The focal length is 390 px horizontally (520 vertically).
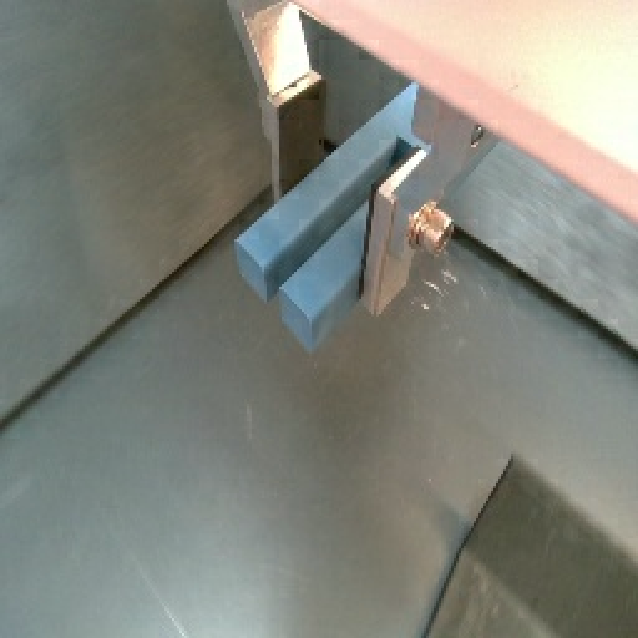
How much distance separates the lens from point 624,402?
0.758ft

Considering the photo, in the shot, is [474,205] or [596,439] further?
[474,205]

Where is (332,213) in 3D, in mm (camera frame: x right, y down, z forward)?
(8, -30, 144)

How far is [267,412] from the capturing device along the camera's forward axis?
0.717 feet

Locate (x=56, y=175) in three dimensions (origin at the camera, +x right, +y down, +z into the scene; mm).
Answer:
(-141, -60, 213)

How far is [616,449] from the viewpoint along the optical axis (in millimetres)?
217

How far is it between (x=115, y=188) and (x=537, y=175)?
0.271 meters

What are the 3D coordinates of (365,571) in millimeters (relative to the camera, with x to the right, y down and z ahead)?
(25, 88, 182)

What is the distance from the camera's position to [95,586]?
0.175 m

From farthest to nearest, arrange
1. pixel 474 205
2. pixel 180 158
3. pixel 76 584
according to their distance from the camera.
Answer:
pixel 474 205 > pixel 180 158 > pixel 76 584

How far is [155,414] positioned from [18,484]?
2.69 inches

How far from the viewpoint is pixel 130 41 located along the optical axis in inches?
9.25

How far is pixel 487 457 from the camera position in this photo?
21.1 centimetres

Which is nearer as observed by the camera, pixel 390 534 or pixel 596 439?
pixel 390 534

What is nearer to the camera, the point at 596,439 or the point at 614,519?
the point at 614,519

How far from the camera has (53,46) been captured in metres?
0.212

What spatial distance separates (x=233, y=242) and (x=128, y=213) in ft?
0.230

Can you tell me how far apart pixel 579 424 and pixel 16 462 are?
1.010 feet

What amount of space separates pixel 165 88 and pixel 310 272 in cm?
18.2

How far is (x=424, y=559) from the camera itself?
18.6cm

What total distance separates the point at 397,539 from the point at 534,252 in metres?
0.173

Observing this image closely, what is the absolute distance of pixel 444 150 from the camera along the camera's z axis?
98 mm

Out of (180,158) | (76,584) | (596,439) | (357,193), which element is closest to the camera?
(357,193)
